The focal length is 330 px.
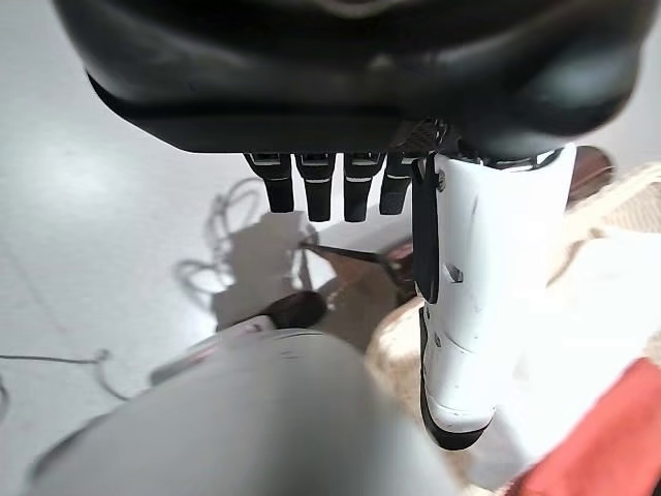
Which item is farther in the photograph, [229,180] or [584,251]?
[229,180]

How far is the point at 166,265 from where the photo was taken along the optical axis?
0.547 meters

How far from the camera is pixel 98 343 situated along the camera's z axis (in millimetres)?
516

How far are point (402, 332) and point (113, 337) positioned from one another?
1.596 ft

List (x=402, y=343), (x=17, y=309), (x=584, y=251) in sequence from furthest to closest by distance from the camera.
(x=17, y=309), (x=584, y=251), (x=402, y=343)

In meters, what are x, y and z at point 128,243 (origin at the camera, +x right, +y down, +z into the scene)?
(-0.334, 0.001, 0.537)

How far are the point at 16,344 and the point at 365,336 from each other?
0.535 metres

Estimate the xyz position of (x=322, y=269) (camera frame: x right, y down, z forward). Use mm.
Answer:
(-30, 48, 610)

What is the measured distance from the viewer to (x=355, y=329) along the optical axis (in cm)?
61.6

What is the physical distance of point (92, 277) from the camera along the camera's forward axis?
52.0 centimetres

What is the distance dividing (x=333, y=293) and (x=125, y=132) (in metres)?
0.437

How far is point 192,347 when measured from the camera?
54.6 cm

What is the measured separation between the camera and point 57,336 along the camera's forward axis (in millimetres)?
503

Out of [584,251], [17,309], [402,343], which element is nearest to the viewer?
[402,343]

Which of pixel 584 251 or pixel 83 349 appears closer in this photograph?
pixel 584 251

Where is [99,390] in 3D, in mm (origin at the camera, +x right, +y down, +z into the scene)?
(-363, 224, 512)

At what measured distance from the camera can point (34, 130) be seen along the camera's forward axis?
51.7cm

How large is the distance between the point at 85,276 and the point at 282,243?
30.3cm

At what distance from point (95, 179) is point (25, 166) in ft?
0.311

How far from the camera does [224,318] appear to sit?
562mm

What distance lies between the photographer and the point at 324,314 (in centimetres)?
60.4

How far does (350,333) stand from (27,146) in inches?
23.37
